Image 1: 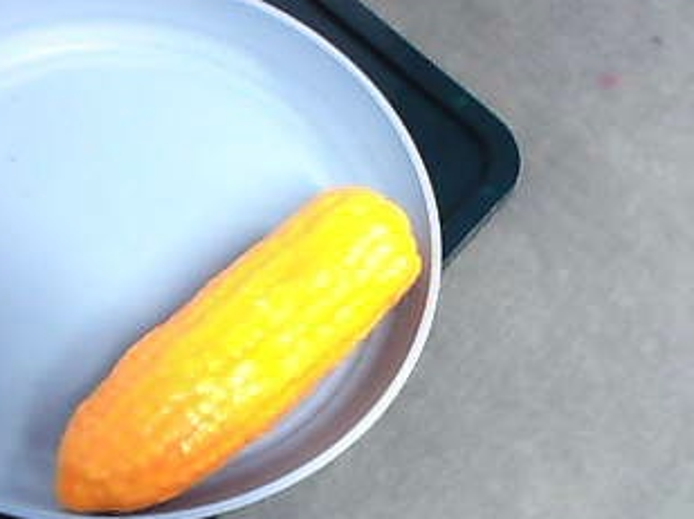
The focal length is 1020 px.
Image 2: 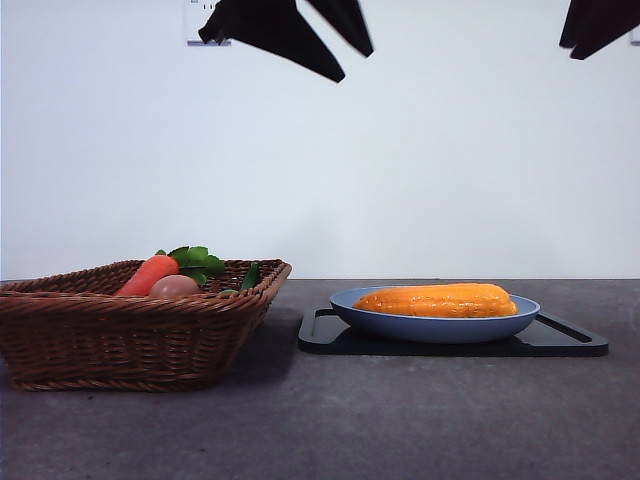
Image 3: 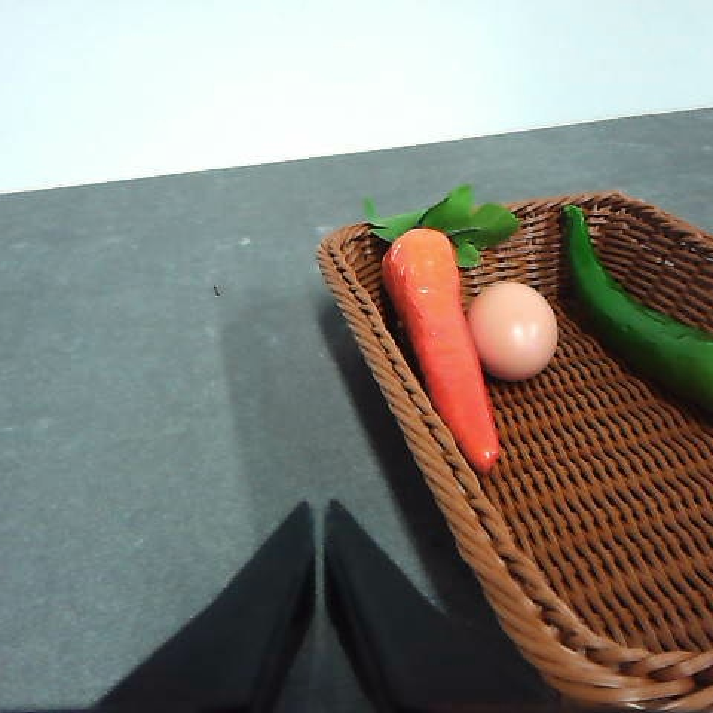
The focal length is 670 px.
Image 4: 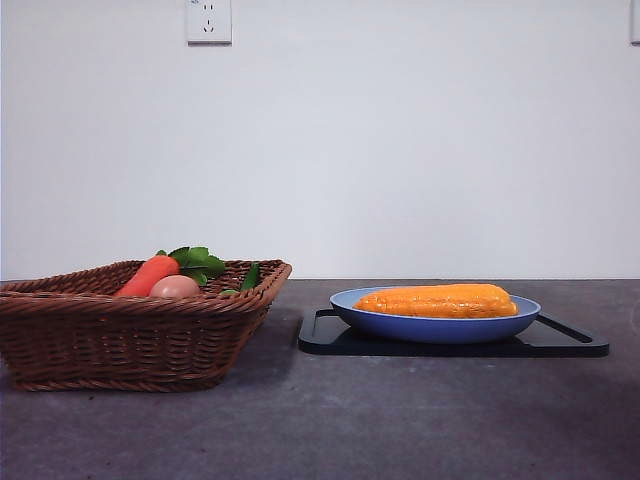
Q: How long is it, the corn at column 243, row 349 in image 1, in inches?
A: roughly 5.4in
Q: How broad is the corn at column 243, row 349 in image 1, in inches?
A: roughly 1.8in
